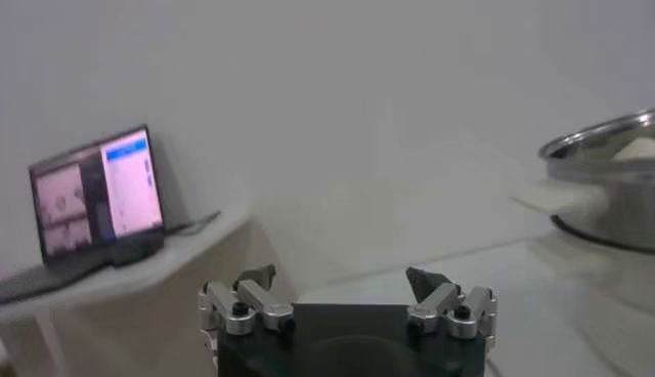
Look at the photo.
**Pixel (x=624, y=247) and pixel (x=146, y=193): which one is nearer to the camera?**
Pixel (x=624, y=247)

**i need the depth for pixel (x=230, y=94)
A rough figure will do.**
72cm

**What distance is pixel (x=531, y=349) from the camera at? A rough figure will do.**
39cm

